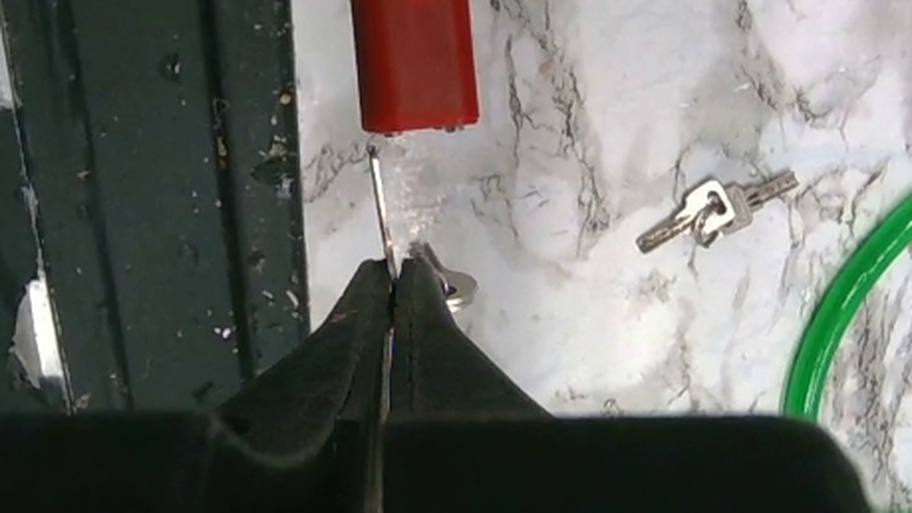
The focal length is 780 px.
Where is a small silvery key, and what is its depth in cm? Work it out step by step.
Location: (714, 209)
Edge pixels: (641, 250), (780, 173)
Span in the image = sqrt((780 - 641)^2 + (250 - 173)^2) = 159 px
Real span ≈ 6.7 cm
Distance from the camera = focal length * real span / span in the image = 780 * 6.7 / 159 = 32.9 cm
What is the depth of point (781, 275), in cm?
33.6
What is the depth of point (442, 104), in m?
0.12
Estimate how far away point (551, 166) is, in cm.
29.6
